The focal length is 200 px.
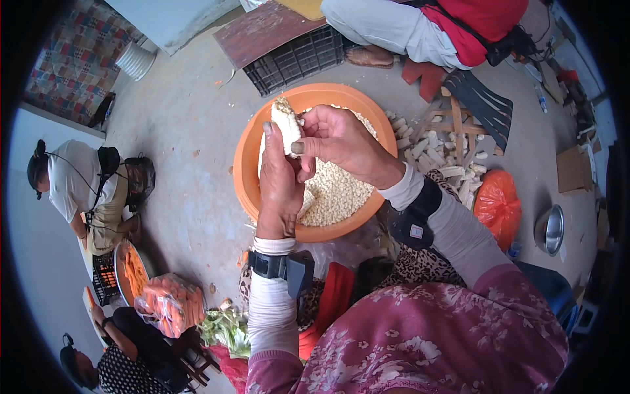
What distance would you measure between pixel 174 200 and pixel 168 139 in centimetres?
38.7

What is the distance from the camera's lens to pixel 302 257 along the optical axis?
245 millimetres

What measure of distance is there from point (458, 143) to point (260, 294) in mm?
723

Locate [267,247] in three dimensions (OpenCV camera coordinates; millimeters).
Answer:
(-64, 73, 255)

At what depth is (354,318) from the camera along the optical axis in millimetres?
272

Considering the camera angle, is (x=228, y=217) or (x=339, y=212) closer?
(x=339, y=212)

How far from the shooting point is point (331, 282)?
445 mm

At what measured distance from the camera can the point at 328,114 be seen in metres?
0.231

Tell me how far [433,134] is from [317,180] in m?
0.476

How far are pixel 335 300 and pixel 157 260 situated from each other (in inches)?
41.95

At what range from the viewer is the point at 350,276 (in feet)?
1.779

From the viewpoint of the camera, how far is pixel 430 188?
227mm

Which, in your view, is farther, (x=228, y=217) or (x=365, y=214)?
(x=228, y=217)

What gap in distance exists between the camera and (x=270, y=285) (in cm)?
26.0

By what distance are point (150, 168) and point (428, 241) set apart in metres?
1.376

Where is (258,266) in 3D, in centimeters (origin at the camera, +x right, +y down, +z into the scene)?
(-7.9, 10.2, 25.7)

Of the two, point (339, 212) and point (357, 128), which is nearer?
point (357, 128)

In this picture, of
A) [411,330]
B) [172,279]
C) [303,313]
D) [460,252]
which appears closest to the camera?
[411,330]

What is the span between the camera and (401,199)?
242 mm

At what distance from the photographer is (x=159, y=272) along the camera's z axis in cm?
81.3

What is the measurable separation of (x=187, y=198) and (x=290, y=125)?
0.880 metres

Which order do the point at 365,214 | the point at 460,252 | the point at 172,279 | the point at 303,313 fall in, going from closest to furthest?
the point at 460,252 → the point at 303,313 → the point at 365,214 → the point at 172,279

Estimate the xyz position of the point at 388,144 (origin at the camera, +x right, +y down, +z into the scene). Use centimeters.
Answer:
(21.4, -13.9, 55.5)
